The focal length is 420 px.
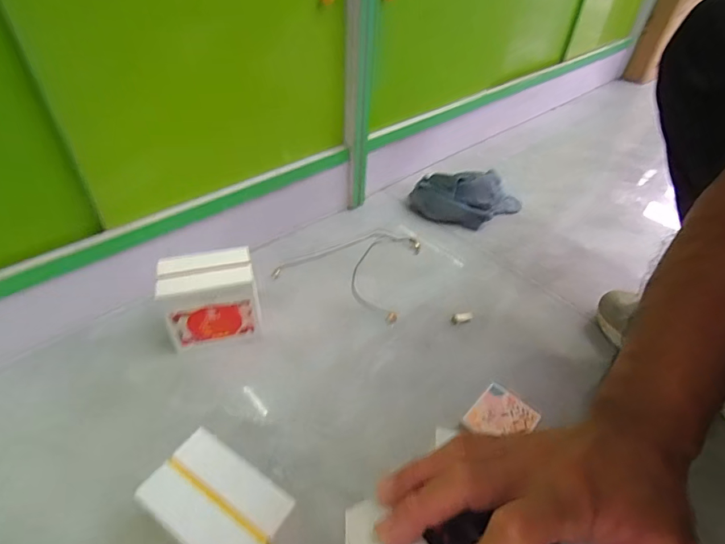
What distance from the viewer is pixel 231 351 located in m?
0.556

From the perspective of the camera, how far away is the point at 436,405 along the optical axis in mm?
530

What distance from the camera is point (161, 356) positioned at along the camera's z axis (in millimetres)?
541

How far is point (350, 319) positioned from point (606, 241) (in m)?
0.505

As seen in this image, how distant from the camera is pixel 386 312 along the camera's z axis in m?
0.634

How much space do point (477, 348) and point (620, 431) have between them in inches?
12.94

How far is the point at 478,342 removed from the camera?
598mm

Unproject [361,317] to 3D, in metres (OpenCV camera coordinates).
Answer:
(-0.002, 0.068, 0.630)

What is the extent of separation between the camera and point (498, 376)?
1.827ft

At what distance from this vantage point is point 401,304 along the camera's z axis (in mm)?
650

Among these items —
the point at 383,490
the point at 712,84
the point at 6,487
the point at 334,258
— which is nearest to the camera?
the point at 383,490

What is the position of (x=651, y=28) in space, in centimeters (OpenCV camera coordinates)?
(86.4, -72.8, 126.8)

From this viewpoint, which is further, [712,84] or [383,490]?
[712,84]

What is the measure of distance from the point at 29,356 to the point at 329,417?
393 mm

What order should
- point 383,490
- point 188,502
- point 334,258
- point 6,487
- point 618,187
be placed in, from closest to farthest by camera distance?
point 383,490 < point 188,502 < point 6,487 < point 334,258 < point 618,187

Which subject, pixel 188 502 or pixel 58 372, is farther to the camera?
pixel 58 372

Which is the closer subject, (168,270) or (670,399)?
(670,399)

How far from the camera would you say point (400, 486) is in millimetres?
257

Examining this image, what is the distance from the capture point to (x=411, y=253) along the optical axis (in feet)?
2.398

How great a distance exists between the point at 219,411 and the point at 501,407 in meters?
0.345

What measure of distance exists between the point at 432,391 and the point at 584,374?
20.7 cm

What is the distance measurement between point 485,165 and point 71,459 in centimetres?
100.3

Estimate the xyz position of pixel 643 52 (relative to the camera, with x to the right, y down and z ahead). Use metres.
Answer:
(0.860, -0.674, 1.302)
